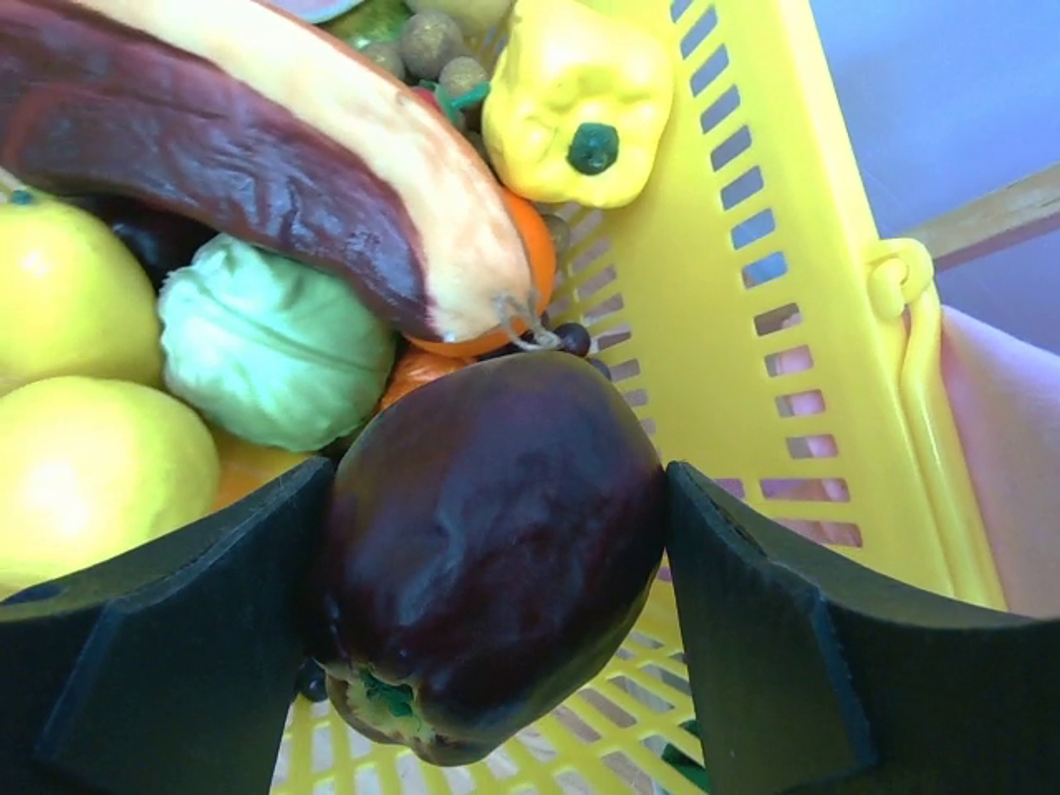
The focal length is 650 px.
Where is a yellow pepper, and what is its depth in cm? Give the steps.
Location: (577, 91)
Edge pixels: (492, 81), (661, 133)
Size in the image = sqrt((661 - 492)^2 + (133 - 81)^2) = 177 px
Physical size ≈ 6.9 cm
Distance = focal length * physical size / size in the image = 650 * 6.9 / 177 = 25.3 cm
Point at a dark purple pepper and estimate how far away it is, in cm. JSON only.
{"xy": [489, 547], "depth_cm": 11.1}
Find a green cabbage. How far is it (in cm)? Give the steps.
Location: (274, 348)
Edge pixels: (158, 306), (381, 394)
Size in the image = sqrt((381 - 158)^2 + (394 - 306)^2) = 240 px
Physical size ≈ 9.4 cm
Distance = focal length * physical size / size in the image = 650 * 9.4 / 240 = 25.5 cm
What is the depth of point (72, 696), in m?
0.062
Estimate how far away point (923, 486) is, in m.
0.191
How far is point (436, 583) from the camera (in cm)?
10.7
